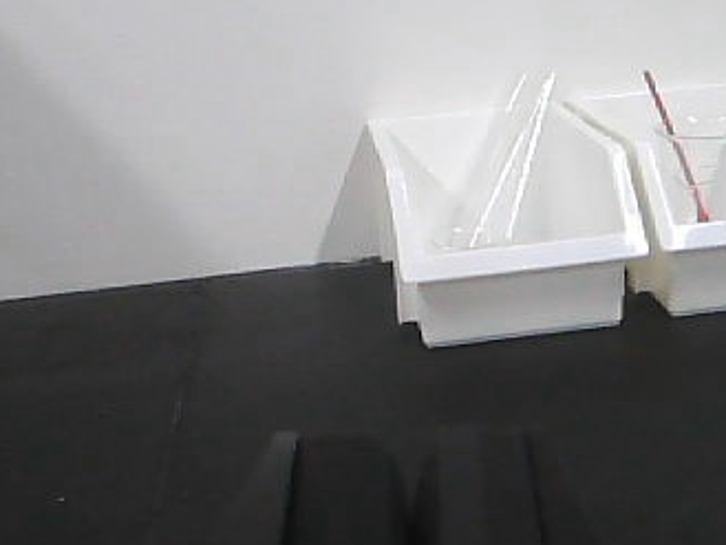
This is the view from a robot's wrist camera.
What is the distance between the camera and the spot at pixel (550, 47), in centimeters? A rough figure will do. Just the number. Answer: 85
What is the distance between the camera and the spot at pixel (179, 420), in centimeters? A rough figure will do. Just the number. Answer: 63
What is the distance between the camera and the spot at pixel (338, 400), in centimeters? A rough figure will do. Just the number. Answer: 63
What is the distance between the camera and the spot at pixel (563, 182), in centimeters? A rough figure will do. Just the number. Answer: 78
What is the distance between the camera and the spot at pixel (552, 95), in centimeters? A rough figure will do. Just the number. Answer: 86
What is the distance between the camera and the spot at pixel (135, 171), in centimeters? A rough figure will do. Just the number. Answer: 85
